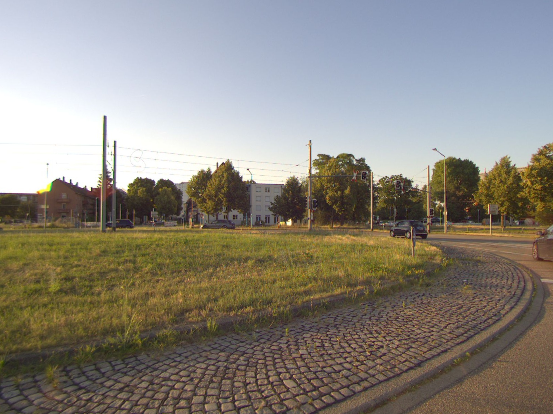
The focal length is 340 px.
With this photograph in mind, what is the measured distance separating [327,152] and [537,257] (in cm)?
5348

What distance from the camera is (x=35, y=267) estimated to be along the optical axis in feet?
23.3

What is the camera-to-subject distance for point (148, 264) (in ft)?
25.1

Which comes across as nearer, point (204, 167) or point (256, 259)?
point (256, 259)

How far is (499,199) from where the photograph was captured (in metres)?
46.9

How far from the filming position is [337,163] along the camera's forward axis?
56066 millimetres

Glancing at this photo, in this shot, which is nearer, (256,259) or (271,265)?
(271,265)

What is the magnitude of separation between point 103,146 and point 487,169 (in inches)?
1907

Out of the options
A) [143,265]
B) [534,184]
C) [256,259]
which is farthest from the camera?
[534,184]

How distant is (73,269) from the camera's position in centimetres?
695

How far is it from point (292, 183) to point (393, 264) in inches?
2400

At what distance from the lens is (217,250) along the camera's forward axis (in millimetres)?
10740

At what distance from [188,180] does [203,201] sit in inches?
210

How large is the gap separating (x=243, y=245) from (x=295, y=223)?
56.3 meters

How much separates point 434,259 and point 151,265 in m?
7.67

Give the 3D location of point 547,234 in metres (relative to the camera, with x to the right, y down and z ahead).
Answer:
(8.84, 0.87, 11.29)

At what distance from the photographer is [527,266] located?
1052cm

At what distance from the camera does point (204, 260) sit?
874 cm

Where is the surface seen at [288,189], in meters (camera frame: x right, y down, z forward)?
(2.29, -3.34, 68.61)

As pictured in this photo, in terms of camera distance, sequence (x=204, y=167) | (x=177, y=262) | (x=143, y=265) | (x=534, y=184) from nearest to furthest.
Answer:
(x=143, y=265), (x=177, y=262), (x=534, y=184), (x=204, y=167)

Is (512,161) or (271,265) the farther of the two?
(512,161)

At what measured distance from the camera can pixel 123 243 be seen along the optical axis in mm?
12293

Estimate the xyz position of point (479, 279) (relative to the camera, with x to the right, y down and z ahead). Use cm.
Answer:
(457, 156, 773)
